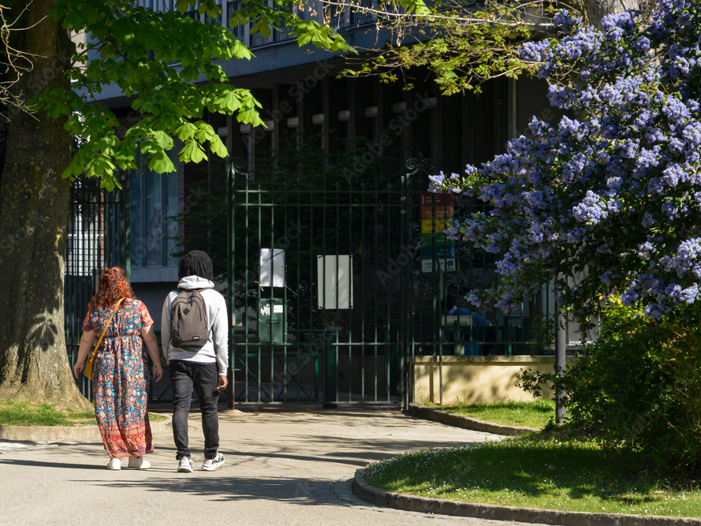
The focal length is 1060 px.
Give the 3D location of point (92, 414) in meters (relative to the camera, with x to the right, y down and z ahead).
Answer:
(-2.99, 1.75, 12.20)

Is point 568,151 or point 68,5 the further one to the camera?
point 68,5

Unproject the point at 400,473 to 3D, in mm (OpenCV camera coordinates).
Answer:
(385, 1631, 8203)

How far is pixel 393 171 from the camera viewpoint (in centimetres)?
2250

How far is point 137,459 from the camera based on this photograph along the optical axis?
9.06 m

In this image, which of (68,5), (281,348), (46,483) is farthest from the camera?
(281,348)

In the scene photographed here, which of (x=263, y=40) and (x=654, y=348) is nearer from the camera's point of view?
(x=654, y=348)

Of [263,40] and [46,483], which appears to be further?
[263,40]

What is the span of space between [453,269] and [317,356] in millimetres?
2593

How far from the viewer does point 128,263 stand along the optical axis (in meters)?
13.8

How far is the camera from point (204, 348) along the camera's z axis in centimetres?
873

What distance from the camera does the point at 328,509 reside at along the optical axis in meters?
7.35

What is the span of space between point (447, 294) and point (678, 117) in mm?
9485

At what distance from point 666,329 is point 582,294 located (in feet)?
2.15

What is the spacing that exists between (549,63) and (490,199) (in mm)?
1017

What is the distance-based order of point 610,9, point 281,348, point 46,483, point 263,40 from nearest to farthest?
point 46,483 < point 610,9 < point 281,348 < point 263,40

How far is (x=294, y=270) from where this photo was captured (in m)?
19.5

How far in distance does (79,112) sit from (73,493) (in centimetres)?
667

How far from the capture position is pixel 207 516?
22.8ft

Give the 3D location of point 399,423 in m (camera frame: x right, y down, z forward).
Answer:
(0.61, 2.02, 13.31)

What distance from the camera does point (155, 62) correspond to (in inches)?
480

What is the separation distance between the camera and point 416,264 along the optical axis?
18.1m

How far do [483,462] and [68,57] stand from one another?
7.49m
